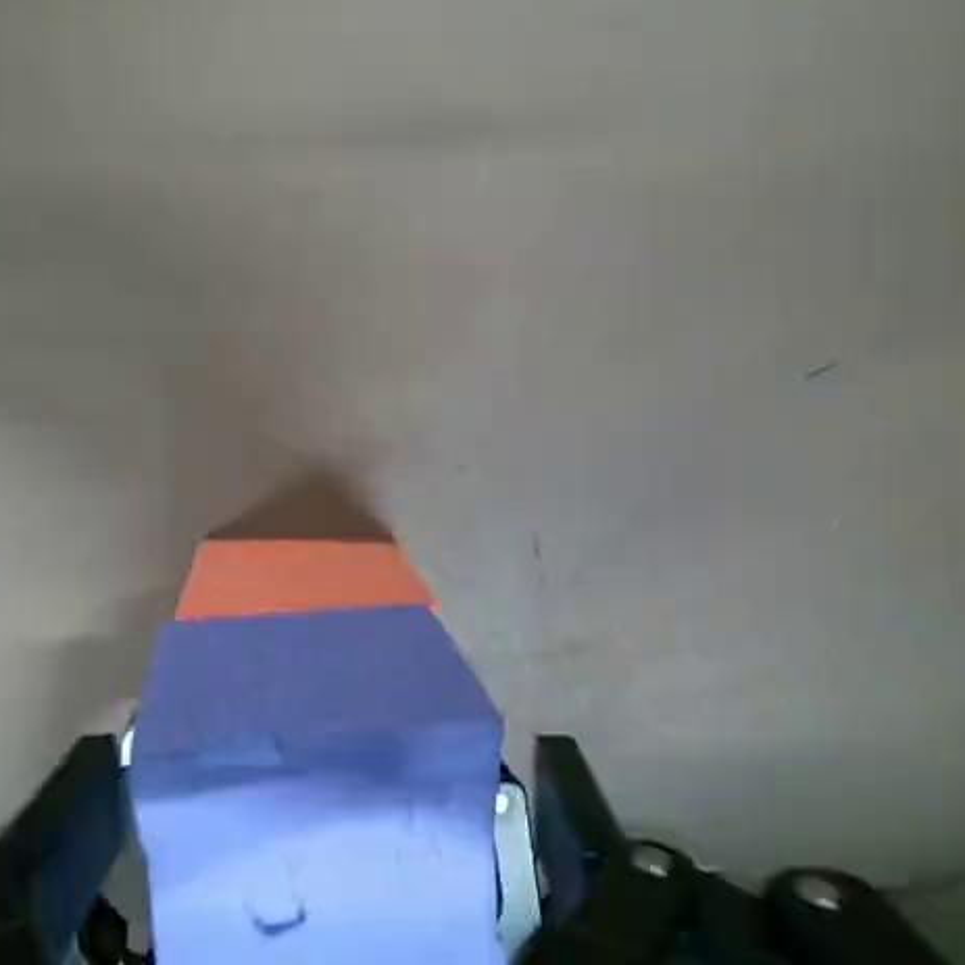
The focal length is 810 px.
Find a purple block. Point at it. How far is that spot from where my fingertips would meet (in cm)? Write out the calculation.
Where the fingertips would meet: at (333, 751), depth ≈ 15.6 cm
Purple block: at (317, 765), depth ≈ 11.6 cm
Forward = object depth − fingertip depth = 11.6 − 15.6 = -4.0 cm
Right of the fingertips ≈ 0.0 cm
Down from the fingertips ≈ -1.2 cm
Distance = √(forward² + right² + down²) = √((-4.0)² + 0.0² + (-1.2)²) = 4.2 cm
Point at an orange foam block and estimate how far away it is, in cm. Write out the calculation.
Location: (238, 578)
Edges: (188, 579), (419, 579)
Span in pixels = 419 − 188 = 231 px
Real span ≈ 5.8 cm
Depth = focal length × real span ÷ span in pixels = 810 × 5.8 ÷ 231 = 20.3 cm
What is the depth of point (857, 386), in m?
0.254
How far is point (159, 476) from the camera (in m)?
0.234
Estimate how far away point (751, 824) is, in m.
0.277
